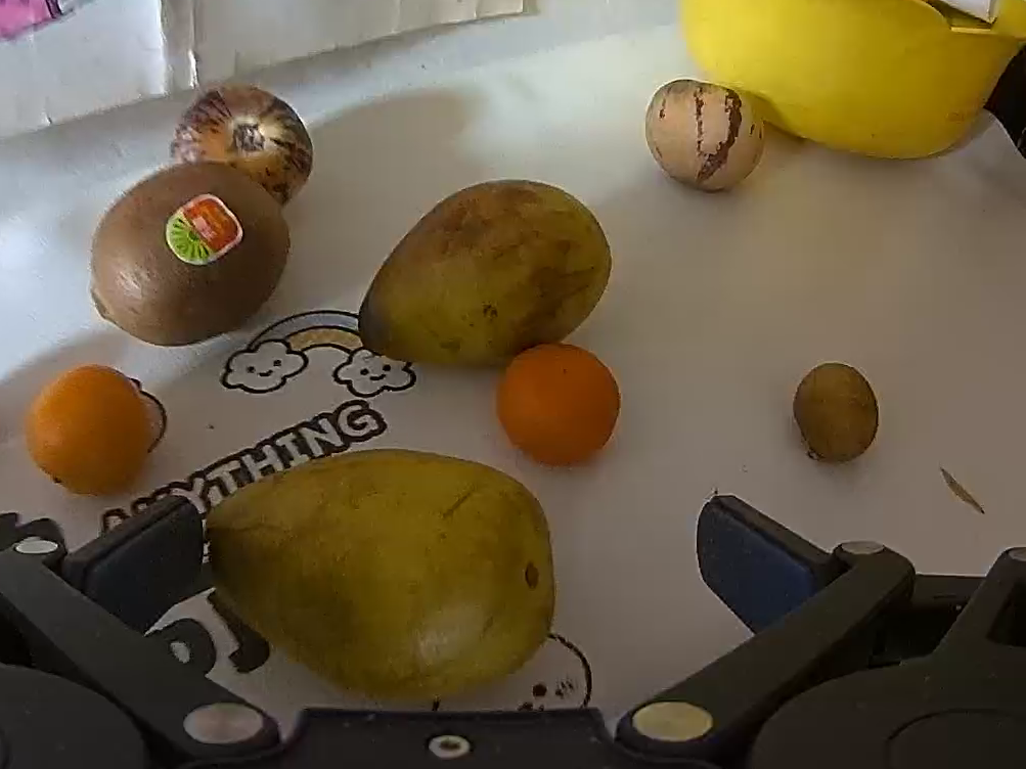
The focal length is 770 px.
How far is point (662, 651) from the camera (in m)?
0.17
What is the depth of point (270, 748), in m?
0.05
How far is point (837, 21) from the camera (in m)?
0.27
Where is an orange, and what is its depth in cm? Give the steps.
Pixel: (556, 392)
Opposite edges: (496, 405), (619, 405)
Size in the image = 619 - 496 = 123 px
Actual size ≈ 3.3 cm
Distance from the camera = focal length * actual size / size in the image = 770 * 3.3 / 123 = 20.7 cm
